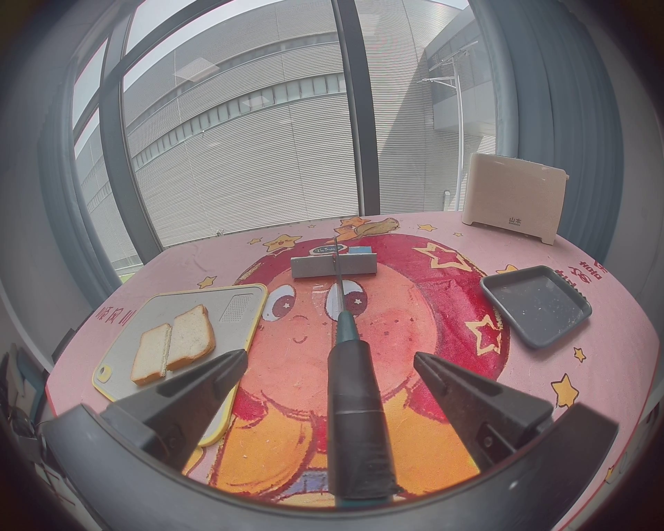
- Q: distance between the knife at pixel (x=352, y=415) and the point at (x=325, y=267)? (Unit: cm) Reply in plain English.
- Best guess: 19.3 centimeters.
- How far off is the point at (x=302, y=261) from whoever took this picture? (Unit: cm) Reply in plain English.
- I'd say 24.3 centimeters.
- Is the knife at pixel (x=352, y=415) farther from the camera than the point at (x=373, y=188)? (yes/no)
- No.
